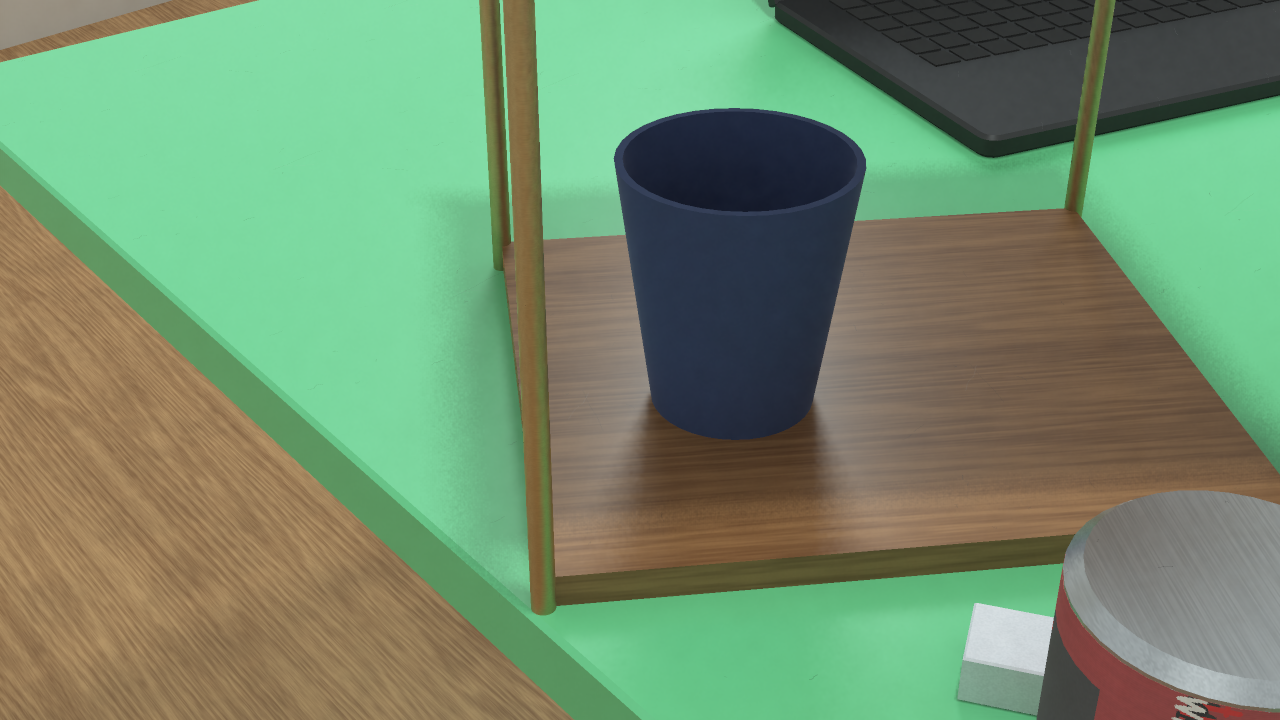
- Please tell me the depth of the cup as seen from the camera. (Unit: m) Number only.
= 0.541
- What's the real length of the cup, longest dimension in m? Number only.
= 0.117
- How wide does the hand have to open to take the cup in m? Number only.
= 0.073
